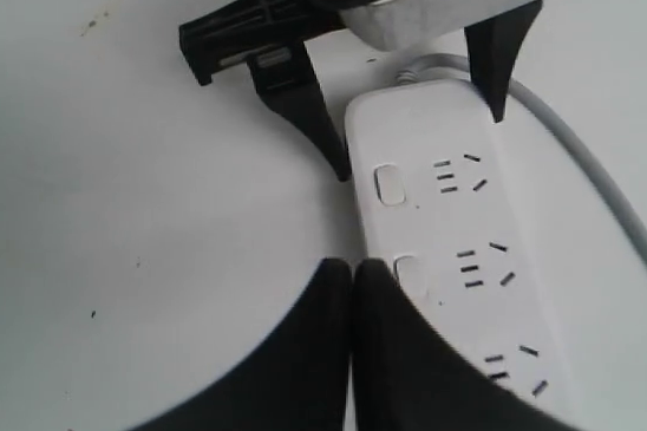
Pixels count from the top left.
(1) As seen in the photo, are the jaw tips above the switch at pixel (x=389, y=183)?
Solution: No.
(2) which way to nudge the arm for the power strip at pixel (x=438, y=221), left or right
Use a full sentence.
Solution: For alignment with the power strip at pixel (x=438, y=221), the direction of travel is right.
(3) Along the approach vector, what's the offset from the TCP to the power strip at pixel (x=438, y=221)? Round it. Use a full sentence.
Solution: The forward distance from the fingertips along the approach axis to the power strip at pixel (x=438, y=221) is 13 centimetres.
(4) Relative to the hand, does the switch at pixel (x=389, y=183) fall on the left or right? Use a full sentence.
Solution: For alignment with the switch at pixel (x=389, y=183), the direction of travel is right.
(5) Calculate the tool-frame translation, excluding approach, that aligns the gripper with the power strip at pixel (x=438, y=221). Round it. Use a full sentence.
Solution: In gripper coordinates, pointing the fingers straight at the power strip at pixel (x=438, y=221) calls for a shift of 4 centimetres to the right and 4 centimetres down.
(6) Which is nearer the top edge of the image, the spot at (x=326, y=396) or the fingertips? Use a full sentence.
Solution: The fingertips are closer to the top edge than the spot at (x=326, y=396).
